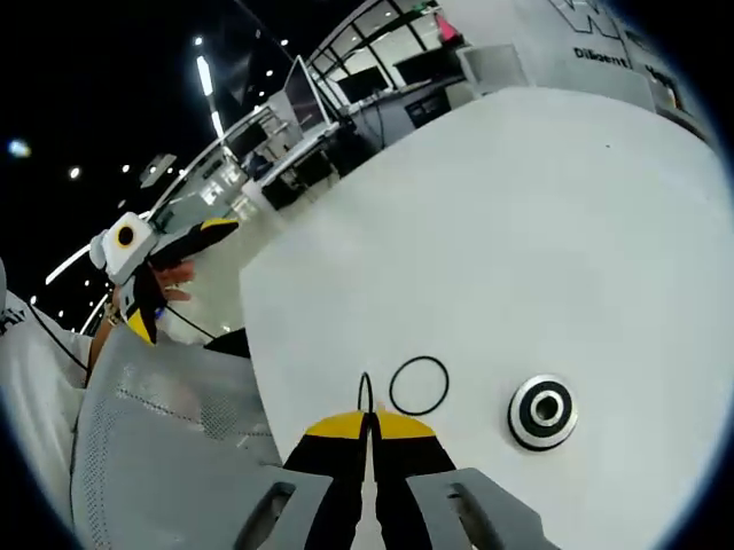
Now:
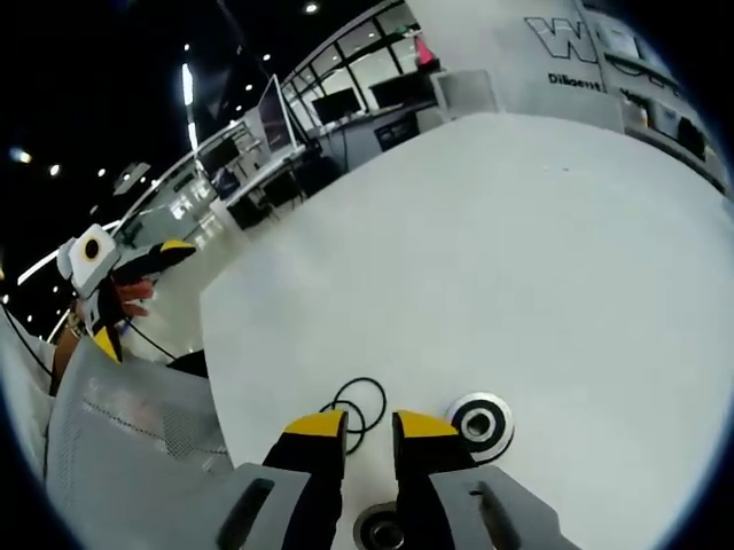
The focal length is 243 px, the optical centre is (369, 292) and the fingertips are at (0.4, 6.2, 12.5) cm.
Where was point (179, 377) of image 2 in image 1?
[219, 358]
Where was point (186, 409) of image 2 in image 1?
[226, 391]
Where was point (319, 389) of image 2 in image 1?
[373, 367]
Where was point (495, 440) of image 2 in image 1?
[562, 424]
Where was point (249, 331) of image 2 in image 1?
[294, 310]
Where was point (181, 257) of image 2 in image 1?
[222, 235]
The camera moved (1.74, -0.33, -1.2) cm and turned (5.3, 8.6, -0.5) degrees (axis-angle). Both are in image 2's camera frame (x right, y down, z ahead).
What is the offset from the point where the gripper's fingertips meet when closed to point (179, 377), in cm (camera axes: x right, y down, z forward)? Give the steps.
In image 1: (219, 358)
Lens distortion: too large to triangulate
Estimated depth ≈ 22.4 cm
Right of the camera ≈ -24.2 cm
Down from the camera ≈ 10.8 cm
Offset = (right, down, depth) − fingertips = (-24.2, 10.8, 22.4) − (0.4, 6.2, 12.5) = (-24.6, 4.6, 9.9) cm
Between the fingers? no
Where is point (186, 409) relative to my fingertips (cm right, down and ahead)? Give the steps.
In image 1: (226, 391)
Lens distortion: too large to triangulate
Estimated depth ≈ 19.5 cm
Right of the camera ≈ -21.1 cm
Down from the camera ≈ 13.4 cm
Offset = (right, down, depth) − fingertips = (-21.1, 13.4, 19.5) − (0.4, 6.2, 12.5) = (-21.5, 7.2, 7.0) cm
Between the fingers? no
